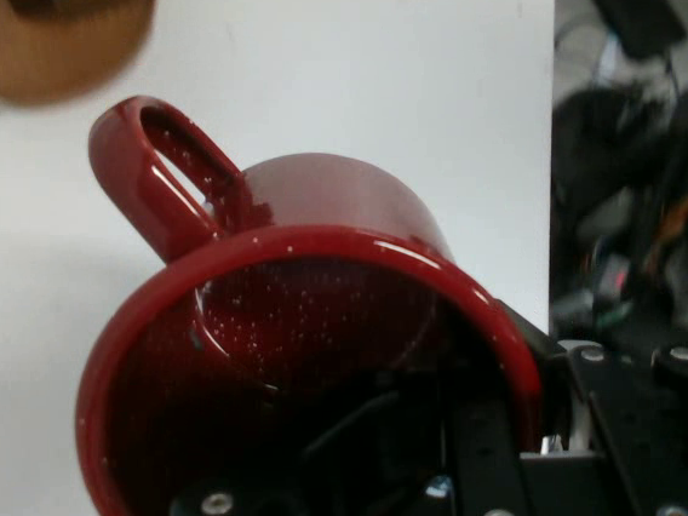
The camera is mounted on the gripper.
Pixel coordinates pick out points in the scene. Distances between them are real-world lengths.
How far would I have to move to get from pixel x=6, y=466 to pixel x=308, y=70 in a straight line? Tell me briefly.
Around 269 millimetres, point to point.
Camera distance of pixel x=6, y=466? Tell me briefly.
The camera is 376 millimetres from pixel x=6, y=466.
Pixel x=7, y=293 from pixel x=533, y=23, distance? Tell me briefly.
That's roughly 344 millimetres.
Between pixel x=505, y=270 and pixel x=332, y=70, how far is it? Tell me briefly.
Estimated: 156 millimetres.
